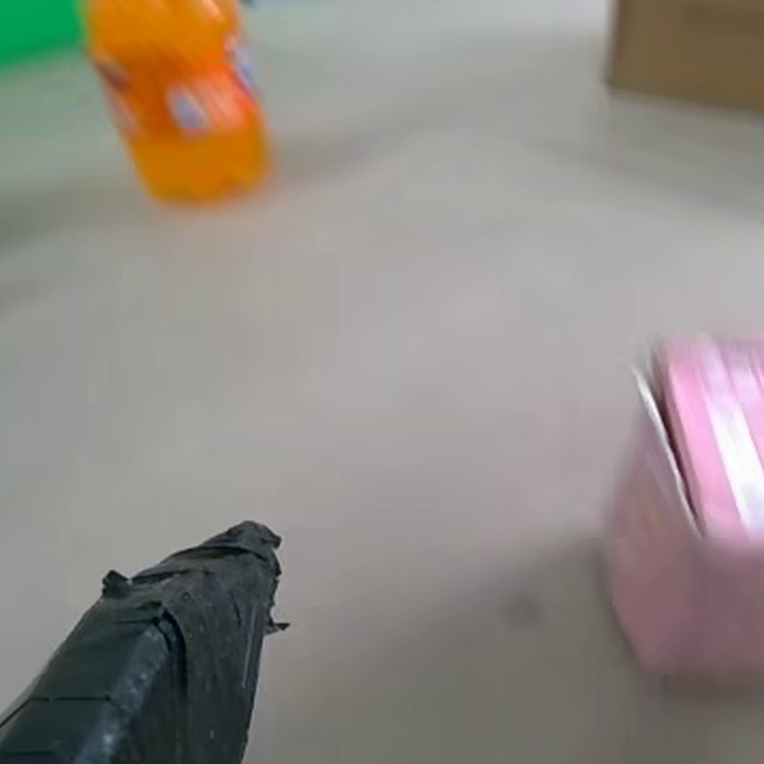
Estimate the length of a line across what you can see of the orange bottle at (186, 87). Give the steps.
Physical size ≈ 5.8 cm
Endpoints: (111, 104), (251, 74)
Size in the image = √((251 - 111)² + (104 - 74)²) = 143 px
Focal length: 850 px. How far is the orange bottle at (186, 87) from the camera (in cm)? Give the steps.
Distance from the camera = focal length × physical size / size in the image = 850 × 5.8 / 143 = 34.5 cm
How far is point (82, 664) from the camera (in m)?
0.066
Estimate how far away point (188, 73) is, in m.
0.331
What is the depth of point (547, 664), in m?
0.172
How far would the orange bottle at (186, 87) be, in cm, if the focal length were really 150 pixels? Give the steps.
Distance from the camera = focal length × physical size / size in the image = 150 × 5.8 / 143 = 6.1 cm
